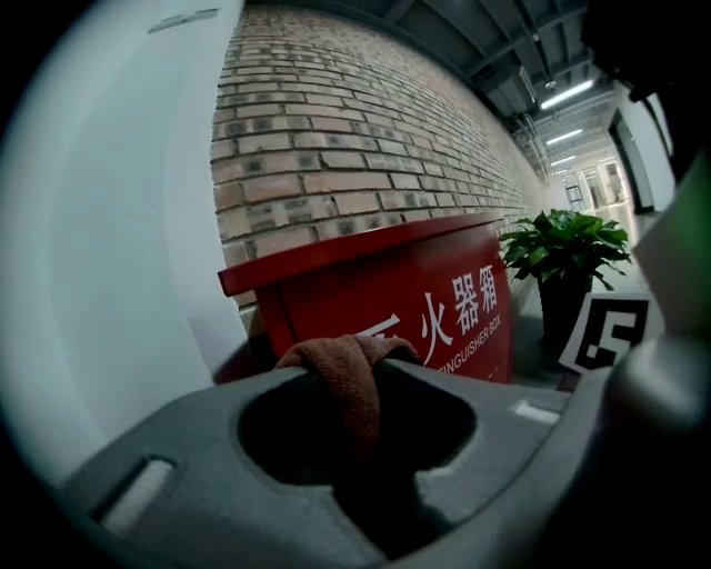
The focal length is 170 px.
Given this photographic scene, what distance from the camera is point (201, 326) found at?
12.2 centimetres

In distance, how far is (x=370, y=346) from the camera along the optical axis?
0.094 meters

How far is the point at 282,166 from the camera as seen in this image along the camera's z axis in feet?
0.979

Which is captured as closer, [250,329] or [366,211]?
[250,329]

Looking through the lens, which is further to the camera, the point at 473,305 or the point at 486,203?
the point at 486,203

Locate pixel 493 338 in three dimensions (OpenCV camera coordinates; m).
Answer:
(0.209, 0.088, 0.202)

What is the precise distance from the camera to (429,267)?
154 millimetres

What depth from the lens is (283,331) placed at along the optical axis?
106 millimetres

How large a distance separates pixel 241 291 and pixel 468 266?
8.81 inches

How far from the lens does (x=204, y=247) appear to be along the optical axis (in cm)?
18.7

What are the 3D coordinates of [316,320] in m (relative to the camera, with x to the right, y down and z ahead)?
(-0.027, 0.029, 0.114)

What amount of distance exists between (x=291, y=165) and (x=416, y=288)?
1.164 ft

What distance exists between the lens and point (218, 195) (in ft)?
0.804

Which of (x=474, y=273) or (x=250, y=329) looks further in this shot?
(x=250, y=329)

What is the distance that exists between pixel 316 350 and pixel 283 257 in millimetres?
57

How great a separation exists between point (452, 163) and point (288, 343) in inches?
34.22

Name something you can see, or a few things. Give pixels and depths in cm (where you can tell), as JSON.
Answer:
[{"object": "brick wall", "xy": [367, 146], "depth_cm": 39.2}, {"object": "brown cloth", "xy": [339, 355], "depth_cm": 8.2}, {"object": "potted plant", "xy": [561, 250]}, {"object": "fire extinguisher box", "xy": [444, 301], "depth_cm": 16.0}]

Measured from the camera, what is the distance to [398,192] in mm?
425
